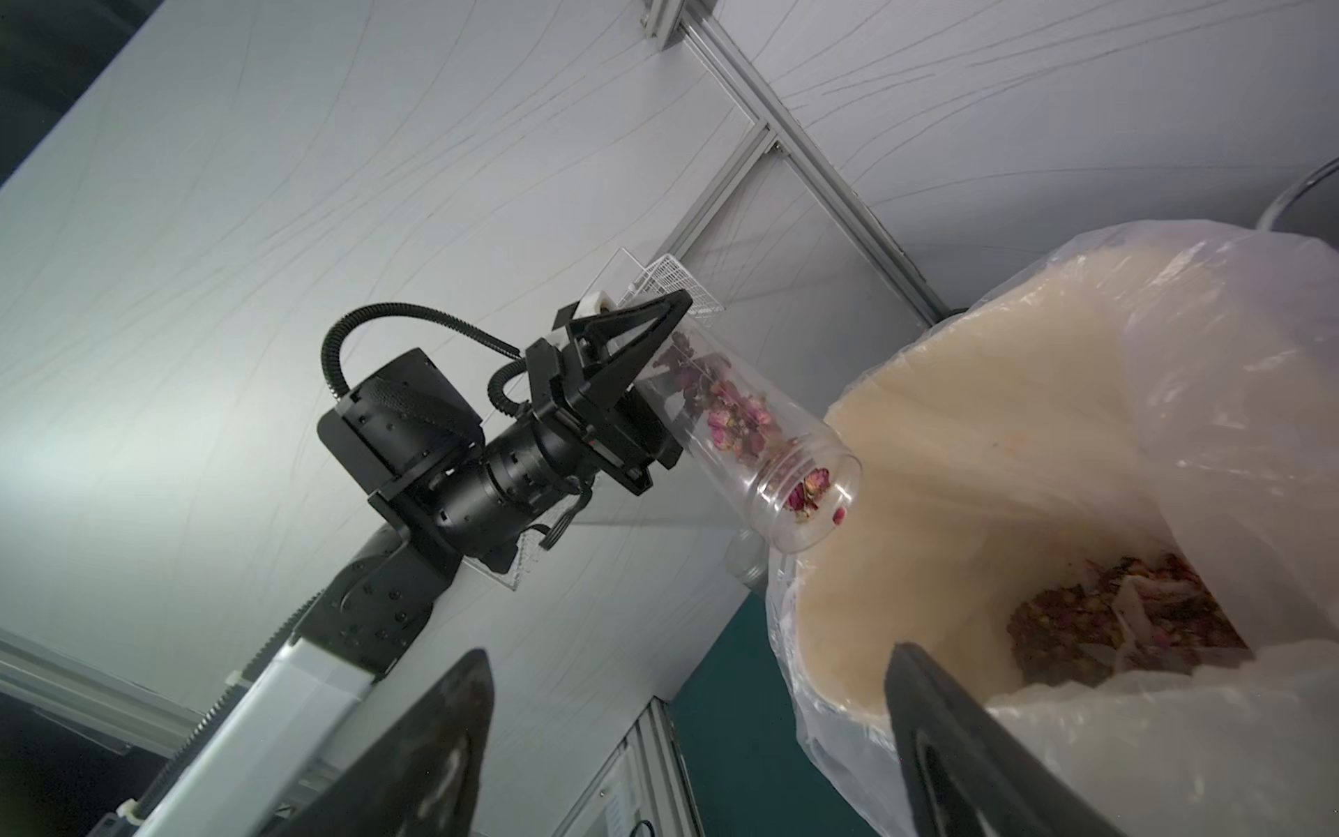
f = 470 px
- Tapping the tall jar on its right side as the camera sees it: will that move the tall jar away from the bin liner?
- yes
- A list sorted from nearest to farthest from the camera puts the tall jar before the bin liner. Is that order correct or wrong?
- wrong
- If I poke the left side of the bin liner, as seen in the image, does it move closer to the tall jar?
- no
- A rangefinder aimed at the bin liner accidentally measured the tall jar instead. Is the resulting reading for the bin liner too low or too high?
- too high
